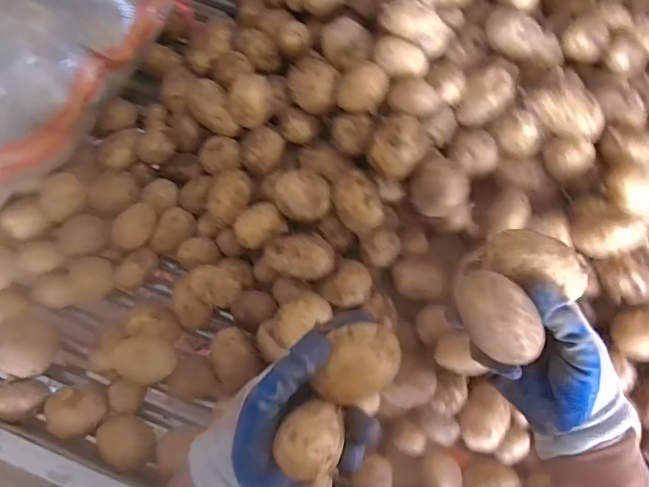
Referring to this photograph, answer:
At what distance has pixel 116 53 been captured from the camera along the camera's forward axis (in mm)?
562

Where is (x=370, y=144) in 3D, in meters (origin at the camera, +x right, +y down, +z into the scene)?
(0.051, -0.110, 0.531)

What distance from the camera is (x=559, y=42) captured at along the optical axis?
61.6 cm

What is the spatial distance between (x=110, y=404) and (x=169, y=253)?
0.185 m

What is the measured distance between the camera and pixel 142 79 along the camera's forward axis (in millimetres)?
752

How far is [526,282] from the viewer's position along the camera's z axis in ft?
1.164

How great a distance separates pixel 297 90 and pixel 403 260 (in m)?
0.236

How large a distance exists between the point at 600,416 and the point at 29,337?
1.784 ft

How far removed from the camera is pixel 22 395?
0.513 metres

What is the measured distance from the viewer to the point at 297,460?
12.25 inches

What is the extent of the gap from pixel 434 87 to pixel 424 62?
0.097 feet

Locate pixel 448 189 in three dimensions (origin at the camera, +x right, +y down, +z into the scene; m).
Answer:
(0.133, -0.057, 0.509)

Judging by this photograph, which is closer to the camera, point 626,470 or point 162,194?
point 626,470

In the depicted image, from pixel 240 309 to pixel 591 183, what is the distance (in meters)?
0.441

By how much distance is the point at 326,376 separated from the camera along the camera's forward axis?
34.9 centimetres

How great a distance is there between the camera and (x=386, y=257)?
1.788ft

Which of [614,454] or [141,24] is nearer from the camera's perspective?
[614,454]

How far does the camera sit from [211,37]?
0.637 m

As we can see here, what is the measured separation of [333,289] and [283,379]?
192mm

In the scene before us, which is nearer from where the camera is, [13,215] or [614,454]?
[614,454]

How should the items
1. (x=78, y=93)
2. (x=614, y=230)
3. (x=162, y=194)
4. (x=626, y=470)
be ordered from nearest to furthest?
(x=626, y=470) → (x=614, y=230) → (x=78, y=93) → (x=162, y=194)

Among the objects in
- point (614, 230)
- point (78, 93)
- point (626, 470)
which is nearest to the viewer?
point (626, 470)

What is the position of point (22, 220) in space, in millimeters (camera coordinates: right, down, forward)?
(-360, -28, 566)
